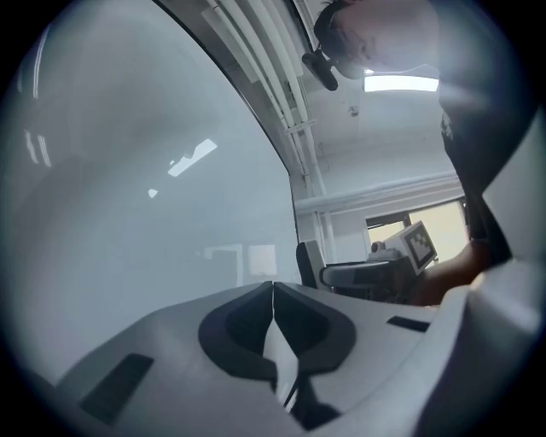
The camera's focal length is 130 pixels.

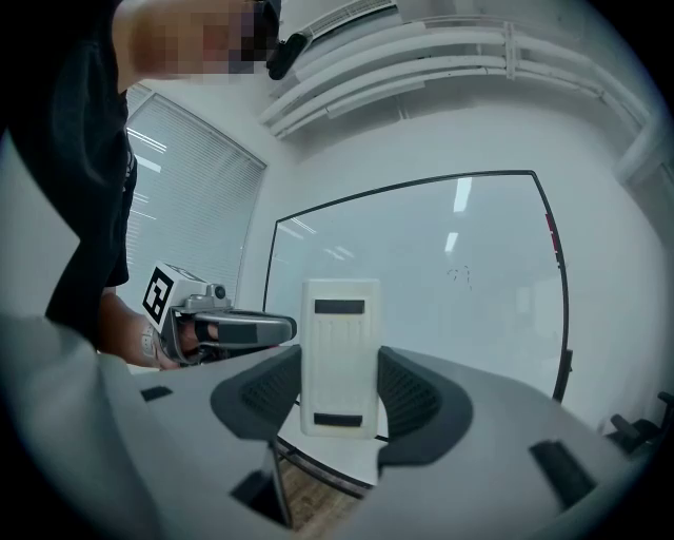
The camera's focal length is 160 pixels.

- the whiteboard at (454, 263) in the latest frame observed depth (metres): 0.41
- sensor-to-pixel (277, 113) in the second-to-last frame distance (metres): 1.20
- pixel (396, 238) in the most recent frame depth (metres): 0.52
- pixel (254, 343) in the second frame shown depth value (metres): 0.14
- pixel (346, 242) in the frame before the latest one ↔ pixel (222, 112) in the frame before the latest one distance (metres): 2.32
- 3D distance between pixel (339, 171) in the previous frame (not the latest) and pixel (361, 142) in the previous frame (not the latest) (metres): 0.96
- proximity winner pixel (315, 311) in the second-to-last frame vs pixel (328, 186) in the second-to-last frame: pixel (315, 311) in the second-to-last frame
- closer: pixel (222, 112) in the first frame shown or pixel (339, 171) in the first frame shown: pixel (222, 112) in the first frame shown
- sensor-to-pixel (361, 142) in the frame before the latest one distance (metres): 2.21
